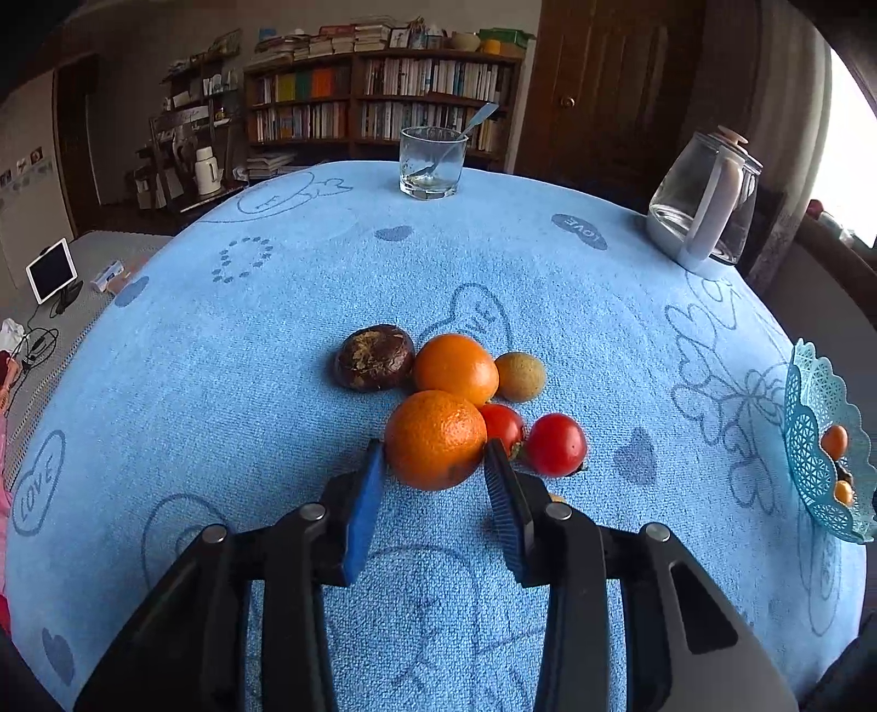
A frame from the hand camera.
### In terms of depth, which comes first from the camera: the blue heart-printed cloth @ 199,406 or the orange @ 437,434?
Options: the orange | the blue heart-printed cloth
the orange

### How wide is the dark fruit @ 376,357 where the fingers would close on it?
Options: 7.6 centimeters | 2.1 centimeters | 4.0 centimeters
4.0 centimeters

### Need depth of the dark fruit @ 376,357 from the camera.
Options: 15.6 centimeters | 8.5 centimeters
15.6 centimeters

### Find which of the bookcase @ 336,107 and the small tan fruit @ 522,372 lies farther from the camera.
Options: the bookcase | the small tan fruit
the bookcase

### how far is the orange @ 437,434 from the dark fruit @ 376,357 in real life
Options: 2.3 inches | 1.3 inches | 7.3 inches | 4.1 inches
2.3 inches

